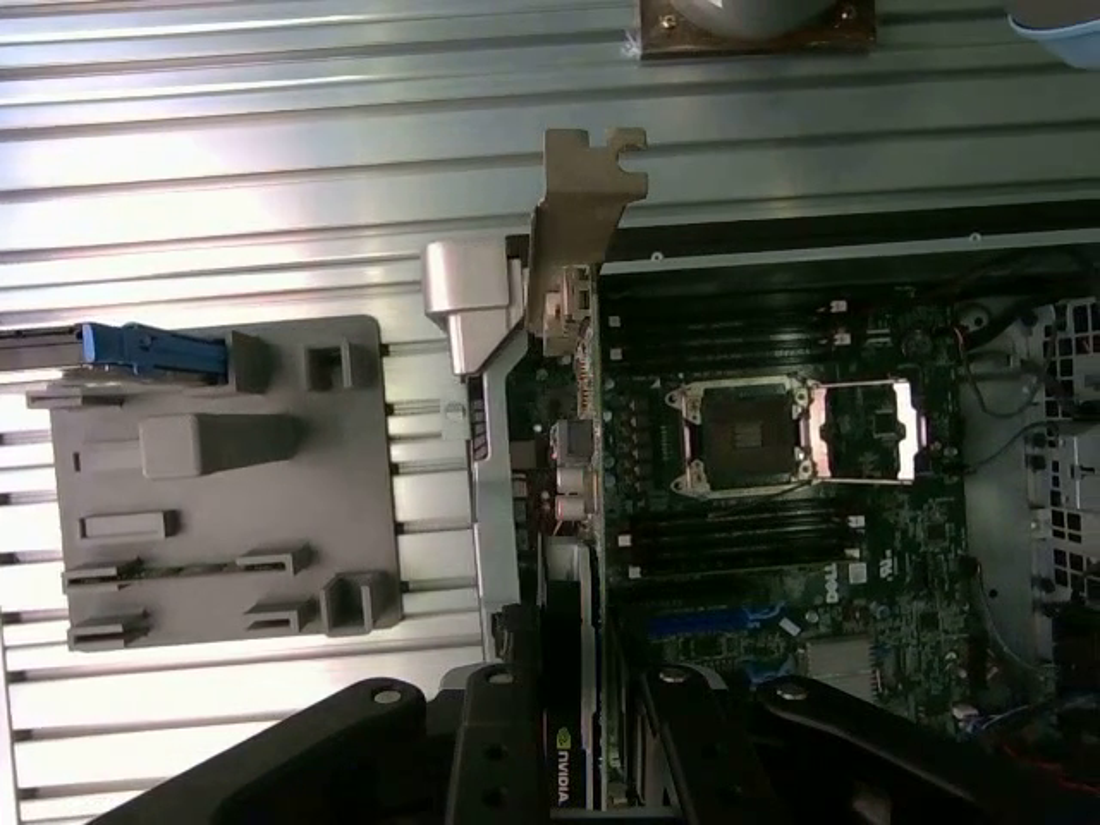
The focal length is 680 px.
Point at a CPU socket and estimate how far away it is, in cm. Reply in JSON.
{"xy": [753, 430], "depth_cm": 43.5}
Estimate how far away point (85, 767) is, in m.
0.454
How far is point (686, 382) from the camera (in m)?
0.434
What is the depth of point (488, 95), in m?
0.448
